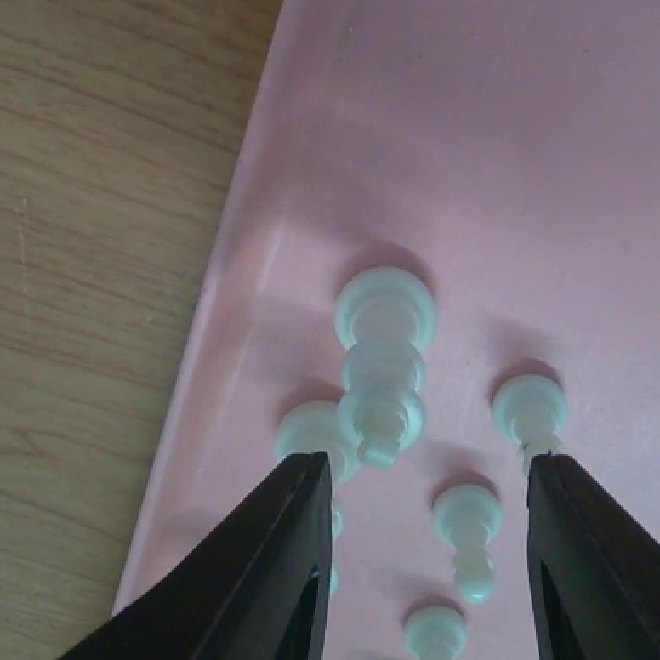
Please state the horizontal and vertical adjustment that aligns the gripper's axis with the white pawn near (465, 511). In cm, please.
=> Go 1 centimetre to the right and 4 centimetres down.
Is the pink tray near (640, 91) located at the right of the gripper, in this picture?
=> yes
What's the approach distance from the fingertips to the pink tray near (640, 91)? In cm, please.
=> 5 centimetres or so.
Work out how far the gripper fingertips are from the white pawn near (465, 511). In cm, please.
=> It's 6 centimetres.
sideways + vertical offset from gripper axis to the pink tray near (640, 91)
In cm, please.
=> To line the gripper up with the pink tray near (640, 91) in its own frame, it should move 4 centimetres right and 5 centimetres up.
